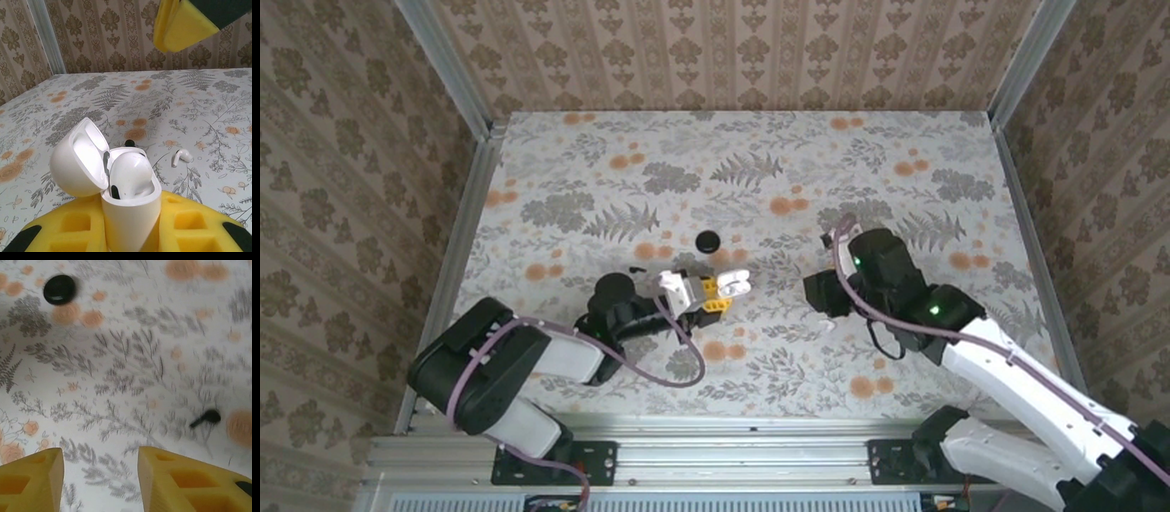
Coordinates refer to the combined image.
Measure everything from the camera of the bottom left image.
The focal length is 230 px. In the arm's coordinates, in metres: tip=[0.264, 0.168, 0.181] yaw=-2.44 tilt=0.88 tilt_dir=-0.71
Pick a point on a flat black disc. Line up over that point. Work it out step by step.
Flat black disc: pixel (59, 289)
Spot straight below the gripper: (129, 467)
Gap right in the picture ≈ -0.078 m
Gap up in the picture ≈ 0.230 m
Picture right, in the arm's axes = (cos(yaw), sin(yaw)) = (cos(-2.44), sin(-2.44)) = (-0.764, -0.645)
Picture up, in the arm's axes = (-sin(yaw), cos(yaw)) = (0.645, -0.764)
Move = gap right × picture right + gap up × picture up = -0.078 × (-0.764, -0.645) + 0.230 × (0.645, -0.764) = (0.208, -0.125) m
Goal = tip + move = (0.264, 0.168) + (0.208, -0.125) = (0.472, 0.043) m
Distance to move = √(0.208² + (-0.125)²) = 0.243 m
Lined up before moving (within 0.02 m)? 0.243 ≥ 0.02, so no
